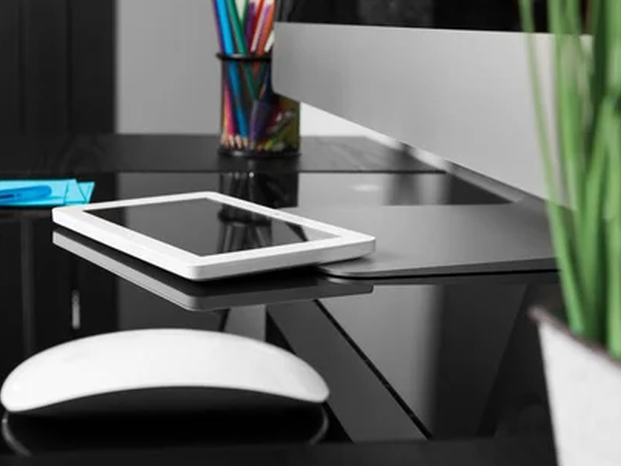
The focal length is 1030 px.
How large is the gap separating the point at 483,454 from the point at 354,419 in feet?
0.19

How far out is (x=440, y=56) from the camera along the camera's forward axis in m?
0.66

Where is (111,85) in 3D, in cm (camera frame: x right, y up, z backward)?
(-49, 36, -251)

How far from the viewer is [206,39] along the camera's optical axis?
2536mm

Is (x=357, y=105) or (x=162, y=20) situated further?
(x=162, y=20)

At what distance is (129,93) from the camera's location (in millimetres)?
2537

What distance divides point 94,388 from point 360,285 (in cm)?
25

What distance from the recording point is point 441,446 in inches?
14.9

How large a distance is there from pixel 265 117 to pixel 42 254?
0.59 m

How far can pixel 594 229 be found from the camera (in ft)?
0.87

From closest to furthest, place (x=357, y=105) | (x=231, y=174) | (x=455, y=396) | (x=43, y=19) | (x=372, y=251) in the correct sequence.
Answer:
(x=455, y=396)
(x=372, y=251)
(x=357, y=105)
(x=231, y=174)
(x=43, y=19)

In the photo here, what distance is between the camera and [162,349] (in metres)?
0.42

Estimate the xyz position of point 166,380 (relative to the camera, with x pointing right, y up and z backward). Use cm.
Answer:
(-6, -6, -40)

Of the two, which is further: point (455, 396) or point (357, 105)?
point (357, 105)

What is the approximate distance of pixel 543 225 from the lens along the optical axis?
0.78 metres

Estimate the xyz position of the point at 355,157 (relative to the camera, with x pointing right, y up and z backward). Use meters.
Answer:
(0.06, 0.09, -1.30)

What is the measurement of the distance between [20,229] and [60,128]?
1774mm

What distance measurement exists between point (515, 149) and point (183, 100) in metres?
2.05

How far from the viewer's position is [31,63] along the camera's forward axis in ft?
8.10

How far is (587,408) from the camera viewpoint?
27 cm

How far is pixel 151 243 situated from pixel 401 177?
0.53m

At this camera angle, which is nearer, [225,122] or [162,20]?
[225,122]

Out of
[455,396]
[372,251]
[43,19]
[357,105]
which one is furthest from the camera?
[43,19]
